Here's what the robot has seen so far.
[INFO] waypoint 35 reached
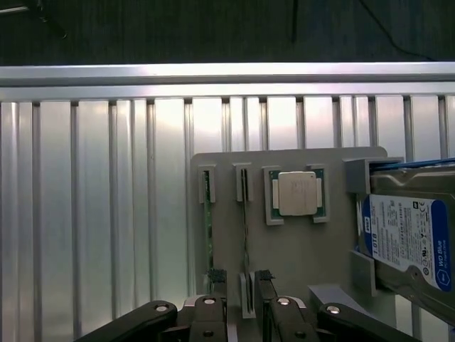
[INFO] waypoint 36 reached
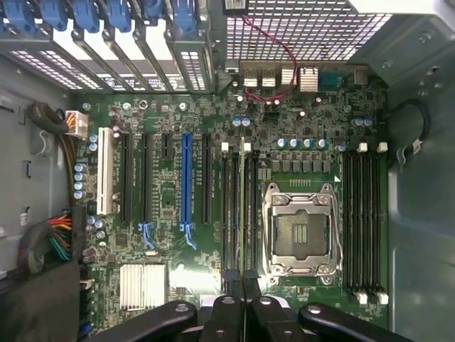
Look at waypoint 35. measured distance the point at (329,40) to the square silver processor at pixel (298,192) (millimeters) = 1159
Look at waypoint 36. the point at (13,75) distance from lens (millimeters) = 212
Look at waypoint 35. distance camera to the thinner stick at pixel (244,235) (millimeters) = 284
